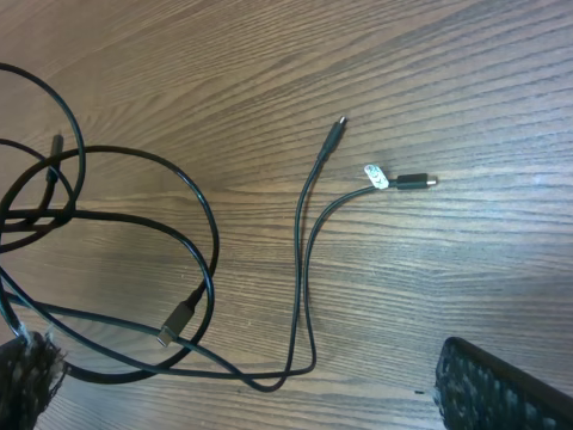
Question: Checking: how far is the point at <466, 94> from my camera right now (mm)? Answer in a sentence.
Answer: It's 288 mm away.

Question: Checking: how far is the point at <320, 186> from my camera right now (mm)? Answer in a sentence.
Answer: It's 342 mm away.

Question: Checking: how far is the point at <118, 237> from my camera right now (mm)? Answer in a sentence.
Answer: It's 479 mm away.

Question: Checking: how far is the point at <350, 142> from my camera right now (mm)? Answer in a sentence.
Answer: It's 330 mm away.

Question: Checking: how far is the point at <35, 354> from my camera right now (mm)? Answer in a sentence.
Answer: It's 84 mm away.

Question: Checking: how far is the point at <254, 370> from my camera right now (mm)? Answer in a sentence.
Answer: It's 368 mm away.

